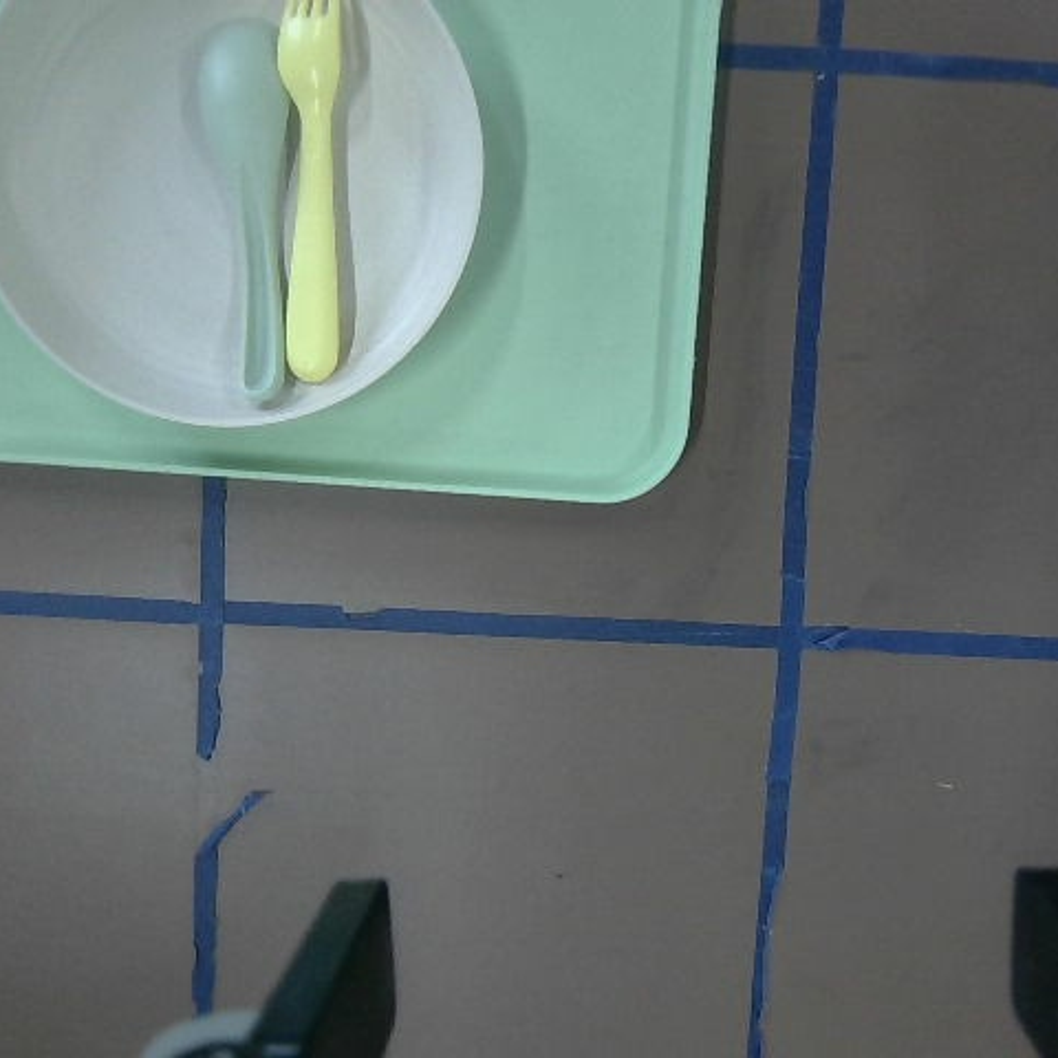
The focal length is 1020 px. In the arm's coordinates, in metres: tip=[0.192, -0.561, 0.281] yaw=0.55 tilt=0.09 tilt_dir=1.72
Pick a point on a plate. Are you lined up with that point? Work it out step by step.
Plate: at (89, 186)
Spot straight below the gripper: (632, 651)
Offset right in the image ≈ -0.214 m
Offset up in the image ≈ 0.196 m
Image right, in the arm's axes = (cos(yaw), sin(yaw)) = (cos(0.55), sin(0.55)) = (0.853, 0.523)
Image up, in the arm's axes = (-sin(yaw), cos(yaw)) = (-0.523, 0.853)
Move = offset right × image right + offset up × image up = -0.214 × (0.853, 0.523) + 0.196 × (-0.523, 0.853) = (-0.285, 0.055) m
New position = tip + move = (0.192, -0.561) + (-0.285, 0.055) = (-0.093, -0.506) m
Distance to move = √((-0.285)² + 0.055²) = 0.290 m
Lined up (within 0.02 m)? 0.290 ≥ 0.02, so no
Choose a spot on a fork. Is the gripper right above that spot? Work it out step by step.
Fork: at (309, 38)
Spot straight below the gripper: (632, 651)
Offset right in the image ≈ -0.119 m
Offset up in the image ≈ 0.243 m
Image right, in the arm's axes = (cos(yaw), sin(yaw)) = (cos(0.55), sin(0.55)) = (0.853, 0.523)
Image up, in the arm's axes = (-sin(yaw), cos(yaw)) = (-0.523, 0.853)
Move = offset right × image right + offset up × image up = -0.119 × (0.853, 0.523) + 0.243 × (-0.523, 0.853) = (-0.229, 0.145) m
New position = tip + move = (0.192, -0.561) + (-0.229, 0.145) = (-0.037, -0.416) m
Distance to move = √((-0.229)² + 0.145²) = 0.271 m
Lined up (within 0.02 m)? 0.271 ≥ 0.02, so no
